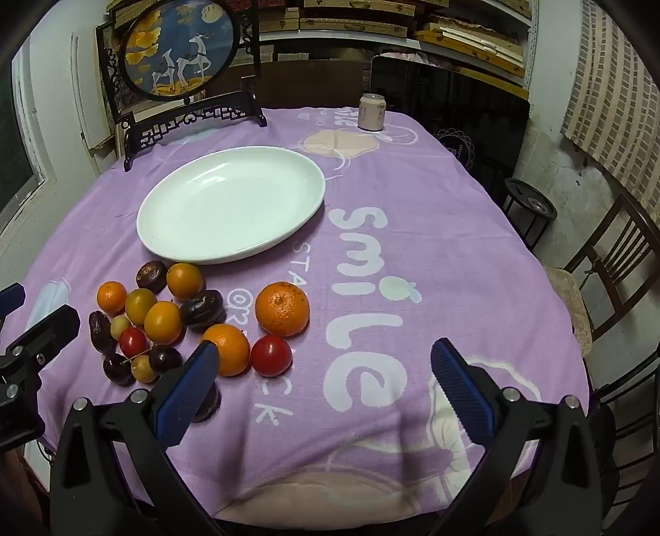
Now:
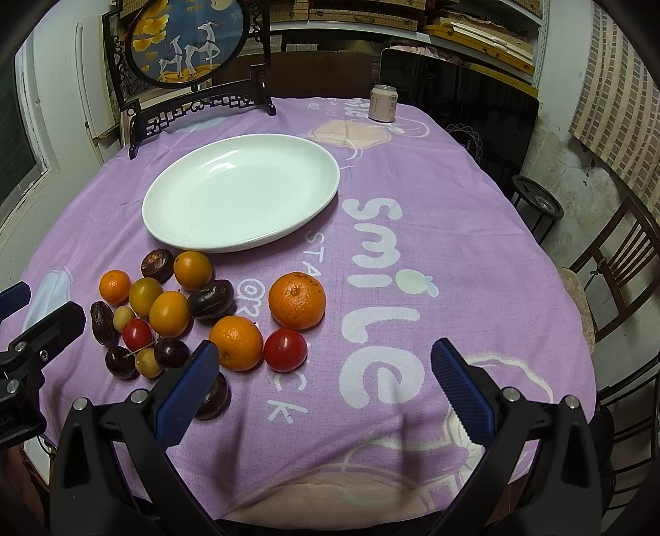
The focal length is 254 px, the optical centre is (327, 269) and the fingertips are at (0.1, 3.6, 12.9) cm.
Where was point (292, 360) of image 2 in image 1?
[277, 365]
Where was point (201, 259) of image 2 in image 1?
[192, 270]
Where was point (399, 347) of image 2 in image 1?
[381, 352]
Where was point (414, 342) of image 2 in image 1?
[397, 347]
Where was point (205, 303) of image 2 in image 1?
[196, 312]
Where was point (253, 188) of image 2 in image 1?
[242, 200]
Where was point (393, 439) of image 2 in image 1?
[375, 441]
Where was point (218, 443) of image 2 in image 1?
[208, 444]
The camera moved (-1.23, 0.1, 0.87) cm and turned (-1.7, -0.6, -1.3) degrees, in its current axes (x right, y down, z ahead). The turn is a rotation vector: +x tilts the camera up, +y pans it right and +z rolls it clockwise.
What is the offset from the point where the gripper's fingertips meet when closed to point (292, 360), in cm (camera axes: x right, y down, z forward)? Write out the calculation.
Match in image 1: (277, 365)
Lens distortion: too large to triangulate
Estimated depth ≈ 16.6 cm
Right of the camera ≈ -2.4 cm
Down from the camera ≈ 6.3 cm
Offset = (right, down, depth) − fingertips = (-2.4, 6.3, 16.6) − (0.1, 3.6, 12.9) = (-2.5, 2.7, 3.7) cm
Is that point where the fingertips would close? no
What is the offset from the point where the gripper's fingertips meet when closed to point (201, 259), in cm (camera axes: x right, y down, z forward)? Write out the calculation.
Match in image 1: (192, 270)
Lens distortion: too large to triangulate
Estimated depth ≈ 20.6 cm
Right of the camera ≈ -11.2 cm
Down from the camera ≈ -0.9 cm
Offset = (right, down, depth) − fingertips = (-11.2, -0.9, 20.6) − (0.1, 3.6, 12.9) = (-11.3, -4.5, 7.7) cm
Is that point where the fingertips would close? no
